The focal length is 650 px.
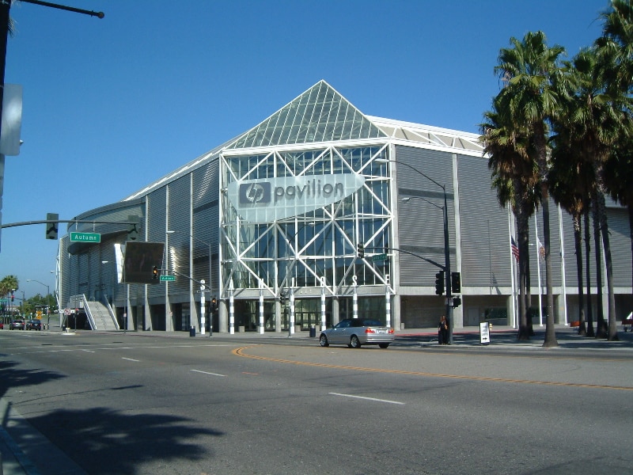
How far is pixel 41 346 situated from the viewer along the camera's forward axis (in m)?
37.4

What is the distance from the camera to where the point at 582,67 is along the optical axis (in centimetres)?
3089

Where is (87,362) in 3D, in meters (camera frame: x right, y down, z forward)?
(-8.67, 4.72, 24.55)

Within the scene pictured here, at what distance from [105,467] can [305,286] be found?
185 feet

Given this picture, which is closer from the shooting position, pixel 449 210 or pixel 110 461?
pixel 110 461

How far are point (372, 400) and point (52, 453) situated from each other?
610cm

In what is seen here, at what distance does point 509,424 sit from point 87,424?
703 cm

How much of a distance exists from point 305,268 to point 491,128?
103 feet

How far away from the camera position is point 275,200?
2502 inches

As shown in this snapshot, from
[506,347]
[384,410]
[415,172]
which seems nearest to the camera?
[384,410]

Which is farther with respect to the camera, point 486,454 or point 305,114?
point 305,114

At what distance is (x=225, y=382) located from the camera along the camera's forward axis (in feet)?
54.7

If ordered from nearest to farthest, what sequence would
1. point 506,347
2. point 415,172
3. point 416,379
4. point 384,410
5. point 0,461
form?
point 0,461, point 384,410, point 416,379, point 506,347, point 415,172

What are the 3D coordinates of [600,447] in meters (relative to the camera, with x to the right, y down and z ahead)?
(3.64, 2.69, 8.30)

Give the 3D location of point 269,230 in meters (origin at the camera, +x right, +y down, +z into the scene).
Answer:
(-4.74, -0.68, 65.25)

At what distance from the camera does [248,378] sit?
17578 millimetres

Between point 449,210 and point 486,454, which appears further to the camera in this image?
point 449,210

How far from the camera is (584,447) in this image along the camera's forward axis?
832 centimetres

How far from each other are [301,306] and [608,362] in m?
48.1

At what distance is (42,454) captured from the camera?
902cm

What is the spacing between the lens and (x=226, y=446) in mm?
9039

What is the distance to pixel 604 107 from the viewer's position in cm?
2964

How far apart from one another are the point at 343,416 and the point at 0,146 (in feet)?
22.9
